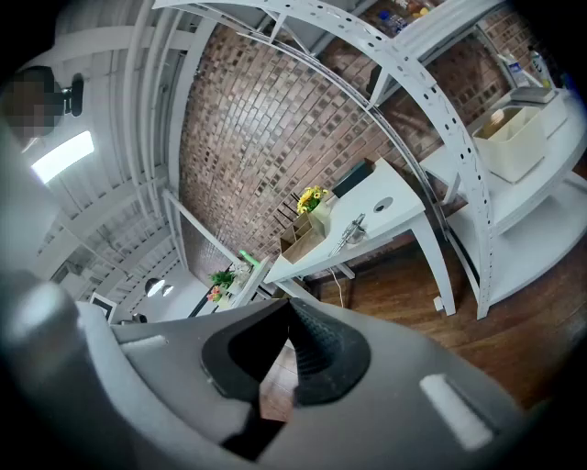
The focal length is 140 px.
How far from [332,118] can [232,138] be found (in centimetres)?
77.2

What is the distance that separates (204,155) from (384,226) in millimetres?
1579

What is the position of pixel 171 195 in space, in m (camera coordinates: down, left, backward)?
(-0.528, 1.770, -1.624)

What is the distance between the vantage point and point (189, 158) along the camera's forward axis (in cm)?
124.0

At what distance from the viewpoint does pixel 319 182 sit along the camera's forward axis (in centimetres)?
90.7

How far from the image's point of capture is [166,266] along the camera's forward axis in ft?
11.733

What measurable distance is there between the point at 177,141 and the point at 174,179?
642mm

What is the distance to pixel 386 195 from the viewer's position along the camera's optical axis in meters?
0.377

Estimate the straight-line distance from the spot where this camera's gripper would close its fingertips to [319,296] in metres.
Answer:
1.555

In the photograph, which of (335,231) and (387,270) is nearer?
(335,231)

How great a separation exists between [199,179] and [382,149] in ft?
5.773

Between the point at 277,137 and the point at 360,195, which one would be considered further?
the point at 277,137

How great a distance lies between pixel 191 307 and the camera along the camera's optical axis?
12.114 feet

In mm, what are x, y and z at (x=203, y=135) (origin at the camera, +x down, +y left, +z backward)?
(-896, 830, -1000)

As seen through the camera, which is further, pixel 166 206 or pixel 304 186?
pixel 166 206

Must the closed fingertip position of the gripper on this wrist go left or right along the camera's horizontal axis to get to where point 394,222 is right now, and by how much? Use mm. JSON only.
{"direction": "right", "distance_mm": 251}

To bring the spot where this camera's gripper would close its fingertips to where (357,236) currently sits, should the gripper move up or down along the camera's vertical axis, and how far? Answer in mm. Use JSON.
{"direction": "up", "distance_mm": 41}

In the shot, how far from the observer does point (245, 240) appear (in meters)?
1.723

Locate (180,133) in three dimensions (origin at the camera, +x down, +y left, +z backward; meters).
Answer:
(-1.063, 1.213, -1.059)

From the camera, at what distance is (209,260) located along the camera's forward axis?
9.445 ft

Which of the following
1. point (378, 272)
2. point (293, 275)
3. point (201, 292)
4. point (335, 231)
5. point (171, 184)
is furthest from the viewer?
point (201, 292)

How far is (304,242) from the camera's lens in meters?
0.548

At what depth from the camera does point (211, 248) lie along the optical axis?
242.1 centimetres

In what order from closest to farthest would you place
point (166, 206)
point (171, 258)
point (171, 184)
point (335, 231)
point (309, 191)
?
1. point (335, 231)
2. point (309, 191)
3. point (171, 184)
4. point (166, 206)
5. point (171, 258)

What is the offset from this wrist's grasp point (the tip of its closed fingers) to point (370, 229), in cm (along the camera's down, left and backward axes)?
(-5.8, -21.1, -23.2)

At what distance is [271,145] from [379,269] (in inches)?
51.20

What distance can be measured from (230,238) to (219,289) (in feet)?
2.815
